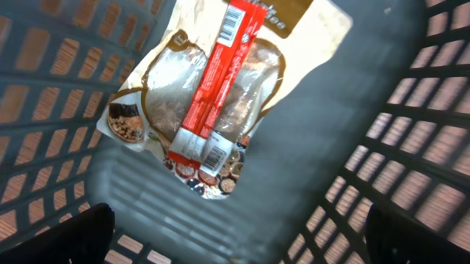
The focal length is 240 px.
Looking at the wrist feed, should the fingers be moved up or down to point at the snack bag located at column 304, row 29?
up

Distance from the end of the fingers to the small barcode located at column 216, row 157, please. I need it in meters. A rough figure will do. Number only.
0.13

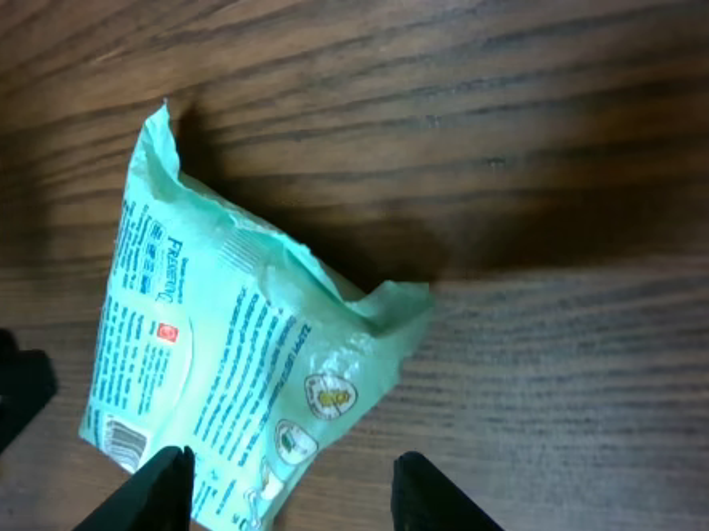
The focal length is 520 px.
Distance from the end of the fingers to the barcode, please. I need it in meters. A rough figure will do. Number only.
0.08

